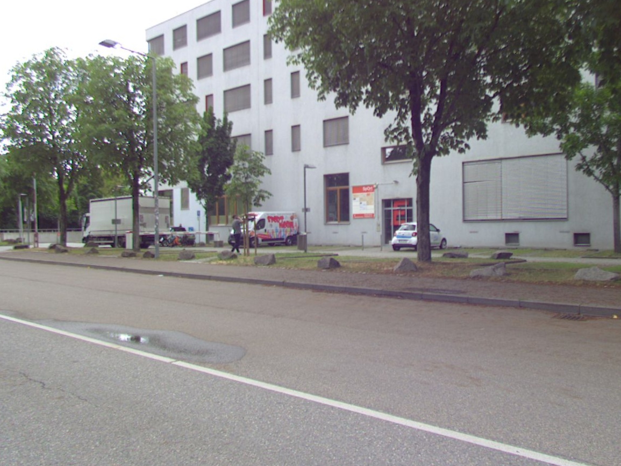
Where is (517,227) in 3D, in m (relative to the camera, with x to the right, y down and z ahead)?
(11.32, -0.28, 29.05)

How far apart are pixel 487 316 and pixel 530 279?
3.91m

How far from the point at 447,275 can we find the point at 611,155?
39.9 feet

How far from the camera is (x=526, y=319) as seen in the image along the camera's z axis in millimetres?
8299

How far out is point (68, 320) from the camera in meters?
9.28

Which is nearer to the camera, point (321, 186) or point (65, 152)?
point (65, 152)

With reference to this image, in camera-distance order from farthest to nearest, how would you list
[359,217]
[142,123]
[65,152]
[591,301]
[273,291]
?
[359,217] → [65,152] → [142,123] → [273,291] → [591,301]

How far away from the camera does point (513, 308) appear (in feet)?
30.9

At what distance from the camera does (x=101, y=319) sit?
30.6 ft

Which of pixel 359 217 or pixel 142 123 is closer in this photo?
pixel 142 123

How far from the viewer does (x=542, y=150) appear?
28105 millimetres

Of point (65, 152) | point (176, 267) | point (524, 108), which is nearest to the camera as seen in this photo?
point (524, 108)

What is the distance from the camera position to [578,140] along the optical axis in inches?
858

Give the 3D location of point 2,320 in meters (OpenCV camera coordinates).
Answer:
(-5.32, 1.46, 9.44)

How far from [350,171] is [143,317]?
1112 inches

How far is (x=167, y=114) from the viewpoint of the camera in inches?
1072

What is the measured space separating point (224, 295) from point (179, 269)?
259 inches

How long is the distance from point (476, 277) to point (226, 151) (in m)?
30.0

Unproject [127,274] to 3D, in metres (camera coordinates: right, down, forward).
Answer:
(-6.20, 1.36, 18.40)

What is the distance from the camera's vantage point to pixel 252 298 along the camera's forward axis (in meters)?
11.6

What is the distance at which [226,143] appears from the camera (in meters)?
40.5

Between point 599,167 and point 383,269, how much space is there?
12.7 metres
